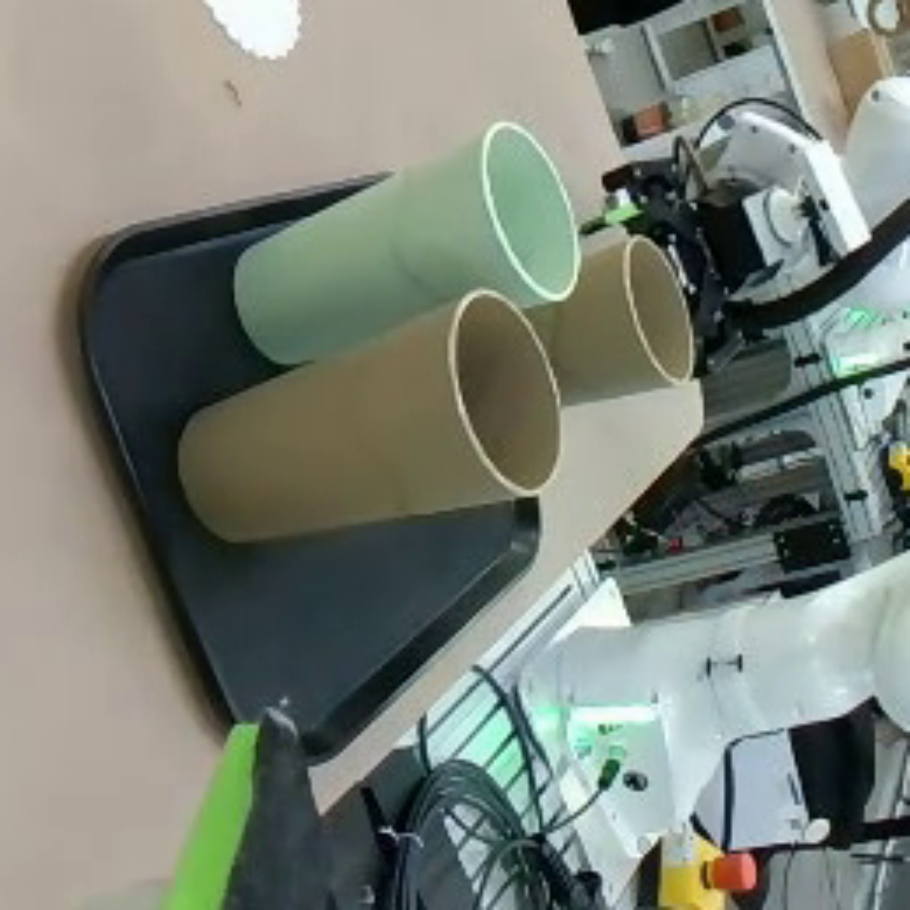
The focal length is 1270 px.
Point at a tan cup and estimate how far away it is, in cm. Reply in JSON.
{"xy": [432, 418], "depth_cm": 48.7}
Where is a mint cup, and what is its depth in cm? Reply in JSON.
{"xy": [477, 222], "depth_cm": 55.5}
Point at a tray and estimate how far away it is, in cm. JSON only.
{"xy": [313, 628], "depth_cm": 61.2}
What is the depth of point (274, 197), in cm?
66.2
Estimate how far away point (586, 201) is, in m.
1.09
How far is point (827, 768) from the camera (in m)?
2.86
